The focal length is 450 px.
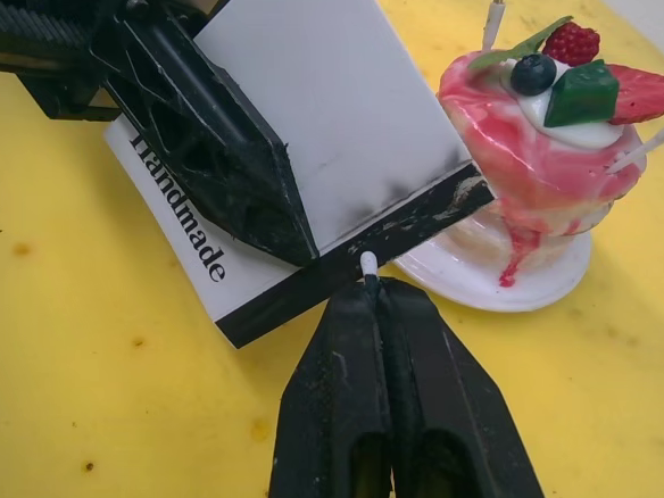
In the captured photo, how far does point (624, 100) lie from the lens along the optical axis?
15.2 cm

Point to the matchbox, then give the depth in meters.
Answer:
(314,147), 0.108 meters

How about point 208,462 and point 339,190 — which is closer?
point 339,190

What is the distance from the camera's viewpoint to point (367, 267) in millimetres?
106

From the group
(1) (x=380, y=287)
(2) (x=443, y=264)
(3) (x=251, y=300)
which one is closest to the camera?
(1) (x=380, y=287)

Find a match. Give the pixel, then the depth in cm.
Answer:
(368,264), 10.7 cm

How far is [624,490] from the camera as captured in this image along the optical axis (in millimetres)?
162

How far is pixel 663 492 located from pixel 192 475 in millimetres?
173

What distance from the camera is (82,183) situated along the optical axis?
6.97 inches

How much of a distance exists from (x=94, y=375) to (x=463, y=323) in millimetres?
141

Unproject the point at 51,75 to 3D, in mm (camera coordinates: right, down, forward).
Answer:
(-74, -46, 115)

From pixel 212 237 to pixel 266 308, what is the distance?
0.03 meters

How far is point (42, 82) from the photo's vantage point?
118 mm

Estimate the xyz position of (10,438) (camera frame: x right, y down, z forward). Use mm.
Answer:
(-96, 56, 131)

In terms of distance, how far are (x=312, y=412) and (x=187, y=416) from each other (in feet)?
0.32

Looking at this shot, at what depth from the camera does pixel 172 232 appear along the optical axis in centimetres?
13.1

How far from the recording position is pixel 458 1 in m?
0.33

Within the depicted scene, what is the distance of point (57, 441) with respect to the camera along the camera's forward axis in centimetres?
13.3

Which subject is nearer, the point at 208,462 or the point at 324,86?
the point at 324,86
